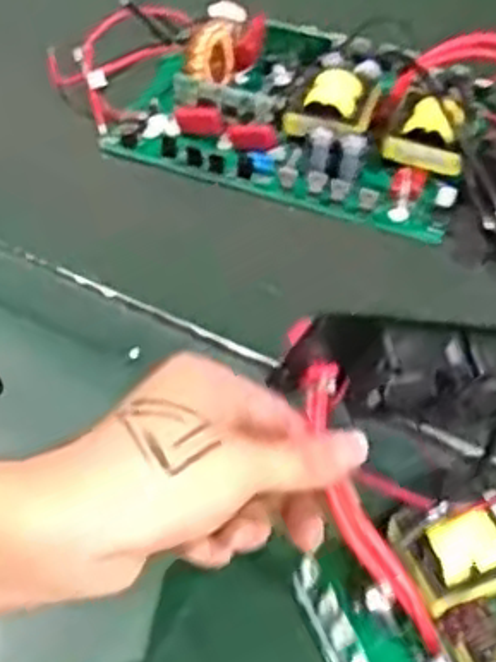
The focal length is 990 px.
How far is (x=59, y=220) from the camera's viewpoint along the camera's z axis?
0.698 metres

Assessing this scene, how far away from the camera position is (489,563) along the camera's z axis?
0.420 meters

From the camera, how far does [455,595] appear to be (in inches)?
16.26

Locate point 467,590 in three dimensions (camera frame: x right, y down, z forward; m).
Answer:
(0.093, 0.110, 0.414)

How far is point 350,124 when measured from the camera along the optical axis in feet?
1.975

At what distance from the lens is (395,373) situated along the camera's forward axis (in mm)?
405

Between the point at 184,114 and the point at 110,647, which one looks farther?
the point at 184,114

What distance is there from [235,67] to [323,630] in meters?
0.379

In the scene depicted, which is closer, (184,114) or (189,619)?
(189,619)

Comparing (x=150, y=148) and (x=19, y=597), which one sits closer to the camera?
(x=19, y=597)

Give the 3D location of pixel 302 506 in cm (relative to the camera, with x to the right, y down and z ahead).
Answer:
(2.2, 7.0, 39.2)

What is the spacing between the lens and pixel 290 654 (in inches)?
16.52

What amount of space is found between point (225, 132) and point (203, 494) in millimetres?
318

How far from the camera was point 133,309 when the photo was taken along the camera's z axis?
55.2 cm

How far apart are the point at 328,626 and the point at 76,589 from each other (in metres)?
0.124

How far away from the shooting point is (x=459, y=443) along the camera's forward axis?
48.8 centimetres

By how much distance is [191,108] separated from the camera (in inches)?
24.24

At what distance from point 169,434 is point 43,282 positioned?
23.0cm

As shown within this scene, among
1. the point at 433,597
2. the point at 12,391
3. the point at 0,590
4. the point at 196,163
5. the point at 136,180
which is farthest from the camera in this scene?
the point at 136,180

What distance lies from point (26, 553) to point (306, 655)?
0.489ft

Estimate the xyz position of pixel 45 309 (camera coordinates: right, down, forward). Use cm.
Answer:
(-11.3, -1.2, 55.2)

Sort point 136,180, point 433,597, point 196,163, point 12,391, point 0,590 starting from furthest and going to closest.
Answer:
point 136,180 > point 196,163 > point 12,391 > point 433,597 > point 0,590

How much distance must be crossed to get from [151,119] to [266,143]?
0.241ft
